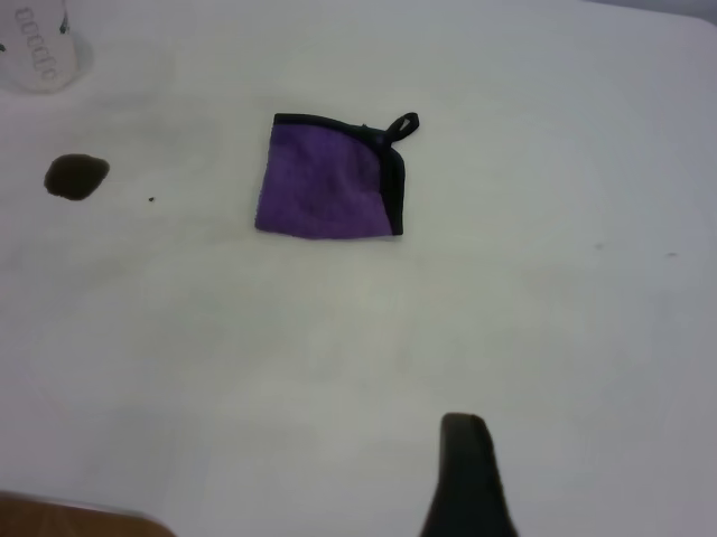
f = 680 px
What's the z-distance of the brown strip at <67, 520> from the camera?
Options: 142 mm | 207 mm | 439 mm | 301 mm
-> 439 mm
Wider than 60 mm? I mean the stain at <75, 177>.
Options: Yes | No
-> No
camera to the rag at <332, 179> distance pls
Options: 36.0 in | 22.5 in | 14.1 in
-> 22.5 in
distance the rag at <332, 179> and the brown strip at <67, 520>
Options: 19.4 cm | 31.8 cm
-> 31.8 cm
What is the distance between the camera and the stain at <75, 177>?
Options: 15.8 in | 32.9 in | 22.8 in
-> 22.8 in
